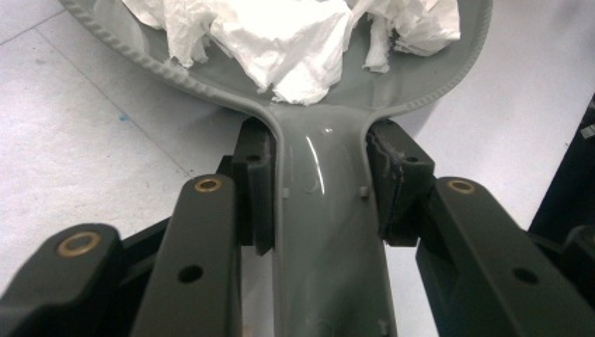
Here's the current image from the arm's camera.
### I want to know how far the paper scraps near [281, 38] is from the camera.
9.5 centimetres.

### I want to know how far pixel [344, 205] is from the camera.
8.4 centimetres.

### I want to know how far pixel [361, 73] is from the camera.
12.3 centimetres.

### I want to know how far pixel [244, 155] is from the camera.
8.1 centimetres.

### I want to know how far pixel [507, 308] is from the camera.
4.6 centimetres.

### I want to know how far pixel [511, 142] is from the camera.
15.2 centimetres.

